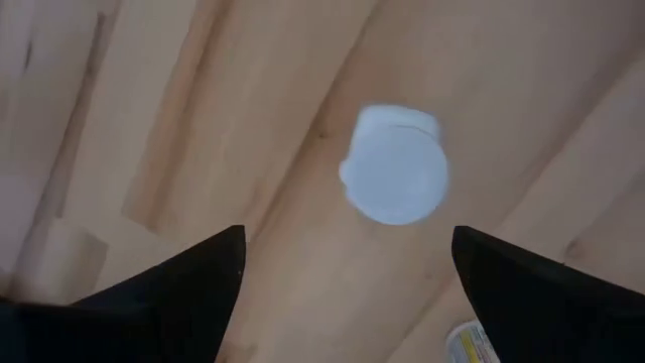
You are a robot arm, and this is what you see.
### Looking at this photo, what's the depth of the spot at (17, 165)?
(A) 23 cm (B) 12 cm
A

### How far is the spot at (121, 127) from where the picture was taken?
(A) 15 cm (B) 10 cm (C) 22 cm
C

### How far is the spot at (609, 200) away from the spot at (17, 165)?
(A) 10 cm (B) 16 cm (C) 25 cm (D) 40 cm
D

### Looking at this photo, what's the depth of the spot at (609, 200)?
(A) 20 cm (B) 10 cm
A

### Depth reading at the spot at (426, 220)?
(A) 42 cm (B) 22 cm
B

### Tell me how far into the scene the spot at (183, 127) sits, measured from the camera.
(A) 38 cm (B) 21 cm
B

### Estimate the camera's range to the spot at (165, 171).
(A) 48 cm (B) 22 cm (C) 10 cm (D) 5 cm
B

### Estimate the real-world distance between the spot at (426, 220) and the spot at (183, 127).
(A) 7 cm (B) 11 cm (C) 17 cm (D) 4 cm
C

